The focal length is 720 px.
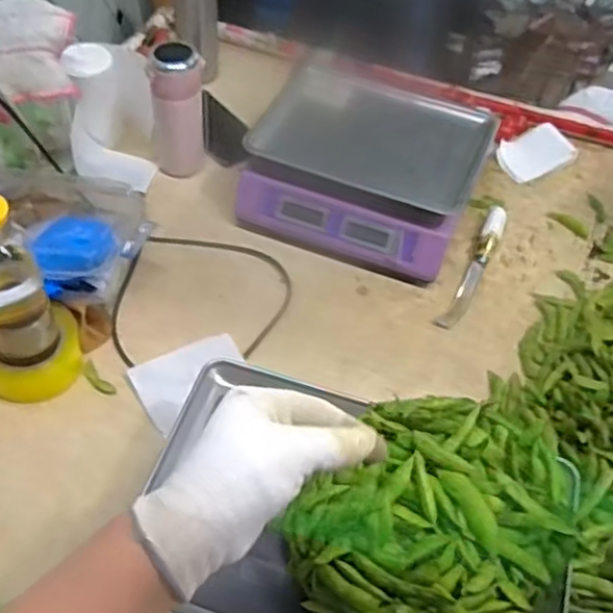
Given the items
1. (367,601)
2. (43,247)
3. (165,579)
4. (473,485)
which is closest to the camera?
(165,579)

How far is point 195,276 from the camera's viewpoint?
2.955 feet

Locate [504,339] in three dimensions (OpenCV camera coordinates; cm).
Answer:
(22.9, 4.1, 86.9)

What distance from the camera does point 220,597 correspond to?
20.99 inches

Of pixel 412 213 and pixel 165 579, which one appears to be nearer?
pixel 165 579

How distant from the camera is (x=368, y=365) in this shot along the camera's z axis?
2.715 feet

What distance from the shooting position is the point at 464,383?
822 mm

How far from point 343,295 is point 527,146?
402 millimetres

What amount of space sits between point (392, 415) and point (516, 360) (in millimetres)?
340

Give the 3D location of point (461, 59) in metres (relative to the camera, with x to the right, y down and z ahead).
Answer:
(0.411, -0.660, 2.071)

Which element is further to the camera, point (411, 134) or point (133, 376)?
point (411, 134)

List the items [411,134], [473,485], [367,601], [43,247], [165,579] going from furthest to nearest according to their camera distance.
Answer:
[411,134], [43,247], [473,485], [367,601], [165,579]

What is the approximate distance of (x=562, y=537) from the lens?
1.674 feet

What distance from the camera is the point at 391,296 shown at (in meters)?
0.896

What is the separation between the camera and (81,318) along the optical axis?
0.788 metres

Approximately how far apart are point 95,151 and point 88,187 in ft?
0.425

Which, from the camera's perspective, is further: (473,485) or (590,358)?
(590,358)

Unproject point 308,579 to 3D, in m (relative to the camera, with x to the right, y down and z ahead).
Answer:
(0.001, 0.190, 0.489)

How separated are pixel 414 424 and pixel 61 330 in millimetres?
412

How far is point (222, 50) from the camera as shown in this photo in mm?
1224

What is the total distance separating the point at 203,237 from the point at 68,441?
13.18 inches

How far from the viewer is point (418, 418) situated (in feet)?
1.766

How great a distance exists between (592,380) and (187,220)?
0.525 meters
